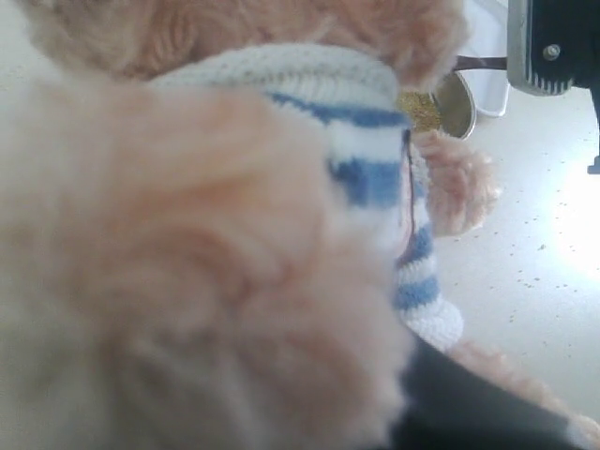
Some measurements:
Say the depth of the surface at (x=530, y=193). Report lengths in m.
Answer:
0.453 meters.
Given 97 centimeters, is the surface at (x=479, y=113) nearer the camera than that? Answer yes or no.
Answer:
Yes.
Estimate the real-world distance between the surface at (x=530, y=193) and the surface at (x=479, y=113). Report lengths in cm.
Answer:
10.2 centimeters.
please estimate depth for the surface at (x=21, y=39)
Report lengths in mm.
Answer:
337 millimeters.
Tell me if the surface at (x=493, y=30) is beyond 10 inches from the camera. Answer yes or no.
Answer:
Yes.
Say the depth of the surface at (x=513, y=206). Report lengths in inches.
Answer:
17.1 inches.
